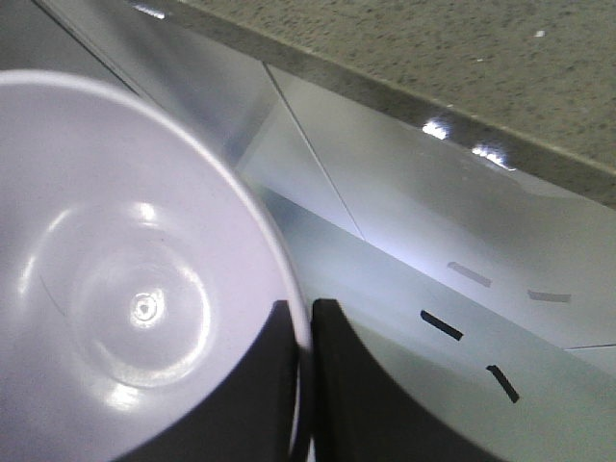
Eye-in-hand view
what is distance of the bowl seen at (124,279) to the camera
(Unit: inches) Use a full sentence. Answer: In camera coordinates, the bowl seen at (124,279) has a depth of 6.2 in.
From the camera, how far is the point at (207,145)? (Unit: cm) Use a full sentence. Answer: The camera is separated from the point at (207,145) by 10.4 cm.
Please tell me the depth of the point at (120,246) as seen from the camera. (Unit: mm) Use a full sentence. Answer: The estimated depth of the point at (120,246) from the camera is 157 mm.
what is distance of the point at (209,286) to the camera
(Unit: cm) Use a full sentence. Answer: From where the picture was taken, the point at (209,286) is about 15.0 cm away.
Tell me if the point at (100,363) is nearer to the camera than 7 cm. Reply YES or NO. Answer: NO
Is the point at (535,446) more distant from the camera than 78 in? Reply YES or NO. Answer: NO
